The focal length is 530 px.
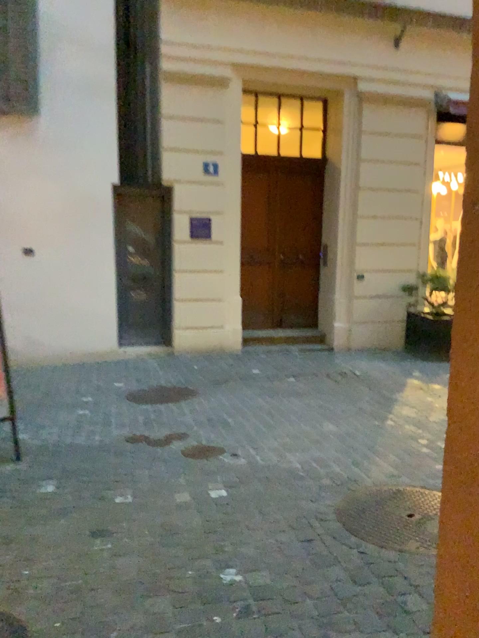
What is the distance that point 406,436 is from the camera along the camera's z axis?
3.71 m

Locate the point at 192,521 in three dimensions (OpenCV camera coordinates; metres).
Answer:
(-0.22, 1.00, 2.54)

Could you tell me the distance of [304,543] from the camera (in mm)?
2328

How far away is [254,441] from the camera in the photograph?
3.67 meters

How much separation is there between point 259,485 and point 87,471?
1062mm

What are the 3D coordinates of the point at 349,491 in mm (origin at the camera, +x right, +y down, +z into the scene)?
(597, 965, 2850)

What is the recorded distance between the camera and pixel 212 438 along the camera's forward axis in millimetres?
3740

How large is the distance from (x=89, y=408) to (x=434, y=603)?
3.93 meters

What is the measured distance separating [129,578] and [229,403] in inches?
101

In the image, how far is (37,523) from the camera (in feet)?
8.38

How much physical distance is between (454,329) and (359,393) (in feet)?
13.6

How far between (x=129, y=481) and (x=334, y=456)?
1.28 metres

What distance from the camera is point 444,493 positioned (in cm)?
98

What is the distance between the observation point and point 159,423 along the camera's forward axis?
4.10 meters

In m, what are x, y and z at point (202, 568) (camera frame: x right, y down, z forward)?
(-0.15, 1.04, 2.14)

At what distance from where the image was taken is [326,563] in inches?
85.4

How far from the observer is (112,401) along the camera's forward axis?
4.77 m
